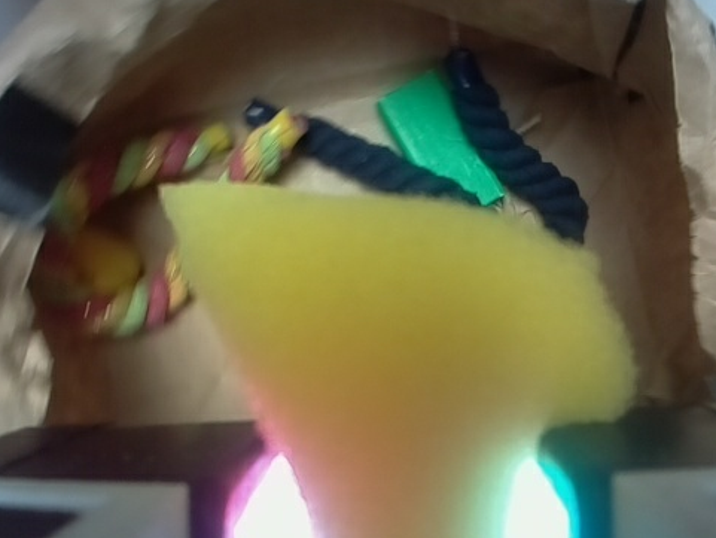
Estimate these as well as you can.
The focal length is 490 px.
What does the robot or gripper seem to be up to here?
Picking up or placing a soft item
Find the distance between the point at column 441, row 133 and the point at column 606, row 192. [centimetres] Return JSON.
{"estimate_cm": 6.8}
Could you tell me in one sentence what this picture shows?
A gripper is holding a soft, fuzzy yellow object above a brown paper bag or lining that contains twisted multicolored pieces, dark twisted rope-like pieces and a shiny green block.
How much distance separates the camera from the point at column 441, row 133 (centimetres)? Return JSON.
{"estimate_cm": 18.2}
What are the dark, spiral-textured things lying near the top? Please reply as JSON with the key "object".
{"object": "dark navy twisted rope-like pieces"}
